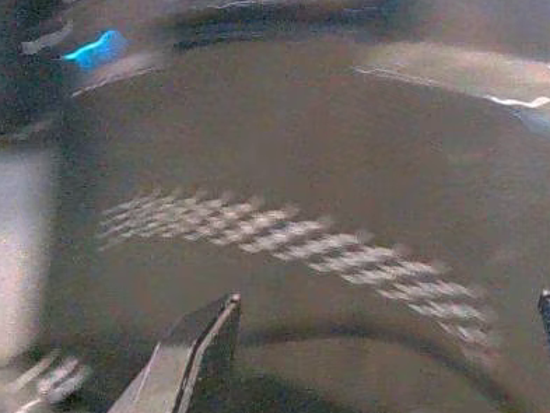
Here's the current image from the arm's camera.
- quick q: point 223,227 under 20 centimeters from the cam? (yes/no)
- No
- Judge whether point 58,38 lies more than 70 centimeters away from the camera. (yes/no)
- No
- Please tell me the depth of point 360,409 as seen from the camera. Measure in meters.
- 0.278 meters
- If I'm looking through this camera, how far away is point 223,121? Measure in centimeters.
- 32.6 centimeters
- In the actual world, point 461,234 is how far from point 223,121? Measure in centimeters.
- 15.3 centimeters
